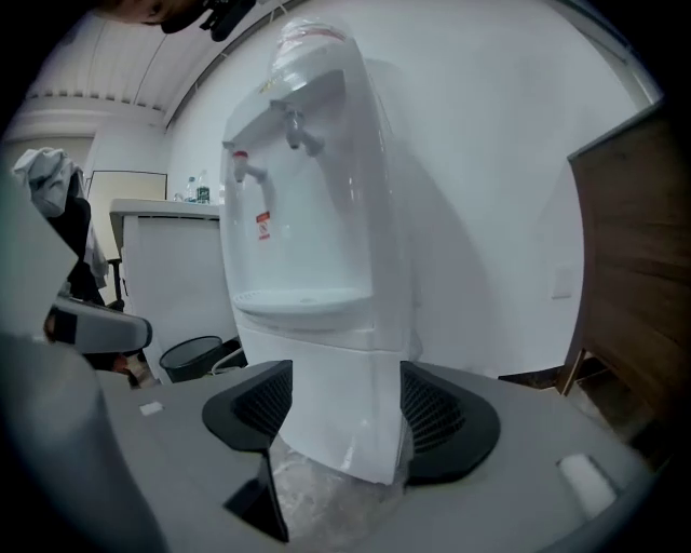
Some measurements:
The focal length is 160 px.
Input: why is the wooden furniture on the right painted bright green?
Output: it isn't green, it's brown.
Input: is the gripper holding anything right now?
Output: the white lower part of the water dispenser is between its fingers, but it's not clear if they're actually touching it.
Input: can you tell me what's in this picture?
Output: a fisheye view of a room with a white water dispenser standing by a white wall, a gripper's black fingers in front, a white counter on the left and a brown wooden piece of furniture on the right.
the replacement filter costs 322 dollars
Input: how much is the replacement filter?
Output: it costs 322 dollars.
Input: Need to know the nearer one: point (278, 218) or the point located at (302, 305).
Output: the point located at (302, 305)
